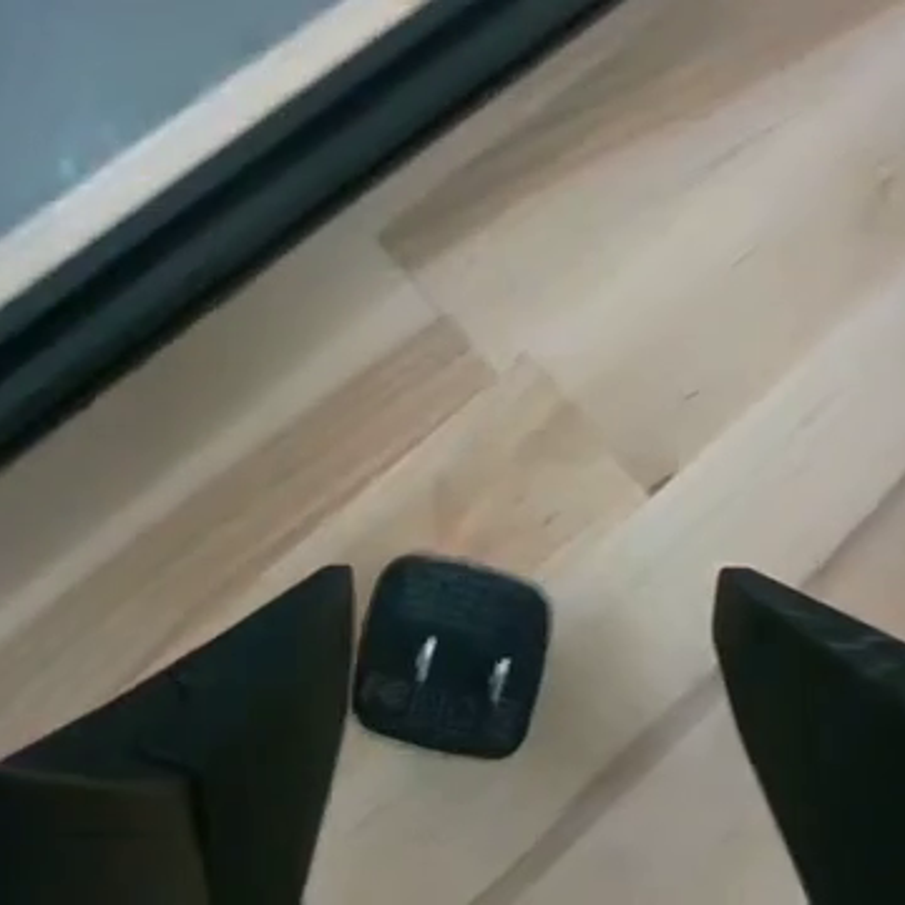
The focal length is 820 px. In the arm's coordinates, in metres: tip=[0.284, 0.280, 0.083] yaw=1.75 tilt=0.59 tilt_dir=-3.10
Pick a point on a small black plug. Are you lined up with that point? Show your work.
Small black plug: pixel (451, 657)
Going straight down, the gripper lands at: (508, 614)
Offset right in the image ≈ -0.009 m
Offset up in the image ≈ -0.007 m
Image right, in the arm's axes = (cos(yaw), sin(yaw)) = (cos(1.75), sin(1.75)) = (-0.178, 0.984)
Image up, in the arm's axes = (-sin(yaw), cos(yaw)) = (-0.984, -0.178)
Move = offset right × image right + offset up × image up = -0.009 × (-0.178, 0.984) + (-0.007) × (-0.984, -0.178) = (0.008, -0.008) m
Target = tip + move = (0.284, 0.280) + (0.008, -0.008) = (0.292, 0.272) m
Distance to move = √(0.008² + (-0.008)²) = 0.011 m
Lined up (within 0.02 m)? 0.011 < 0.02, so yes
